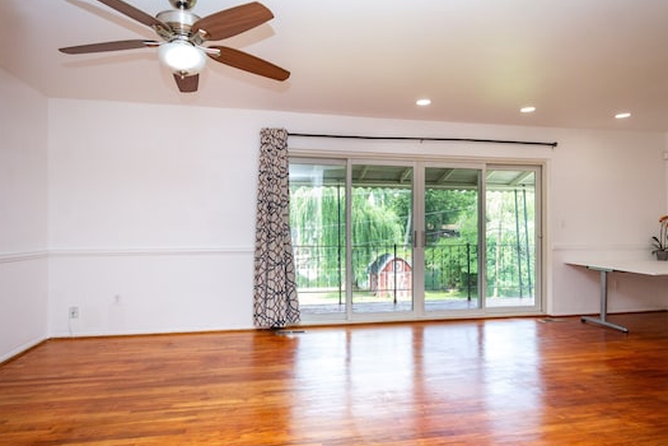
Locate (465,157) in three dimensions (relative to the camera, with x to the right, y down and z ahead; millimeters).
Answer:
(1626, -807, 4795)

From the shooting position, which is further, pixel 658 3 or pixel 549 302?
pixel 549 302

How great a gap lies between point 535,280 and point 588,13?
3.52 meters

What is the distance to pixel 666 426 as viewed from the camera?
216 cm

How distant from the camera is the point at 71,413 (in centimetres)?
229

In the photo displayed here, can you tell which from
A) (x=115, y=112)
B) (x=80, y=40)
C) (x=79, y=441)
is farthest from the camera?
(x=115, y=112)

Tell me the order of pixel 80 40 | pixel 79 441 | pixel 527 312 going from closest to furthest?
pixel 79 441 → pixel 80 40 → pixel 527 312

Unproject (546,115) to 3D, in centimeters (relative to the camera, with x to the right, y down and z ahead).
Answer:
(243, -122, 444)

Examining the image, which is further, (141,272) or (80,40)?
(141,272)

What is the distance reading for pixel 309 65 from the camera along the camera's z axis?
3.11m

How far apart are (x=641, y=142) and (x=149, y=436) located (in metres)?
6.44

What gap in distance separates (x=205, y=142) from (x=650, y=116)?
510 centimetres

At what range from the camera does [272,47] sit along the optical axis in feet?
9.20

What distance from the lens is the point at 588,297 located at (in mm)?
5011

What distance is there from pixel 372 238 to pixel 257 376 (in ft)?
7.33

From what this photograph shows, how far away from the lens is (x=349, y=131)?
14.8 ft

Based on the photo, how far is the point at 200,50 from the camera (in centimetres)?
210

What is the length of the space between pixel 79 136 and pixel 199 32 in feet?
8.83

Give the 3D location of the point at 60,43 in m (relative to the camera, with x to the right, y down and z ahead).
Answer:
(-1.97, -1.28, 2.79)

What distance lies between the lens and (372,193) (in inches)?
182

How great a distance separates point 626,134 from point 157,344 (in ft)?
20.6

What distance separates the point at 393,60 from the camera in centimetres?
300

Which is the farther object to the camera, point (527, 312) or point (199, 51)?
point (527, 312)
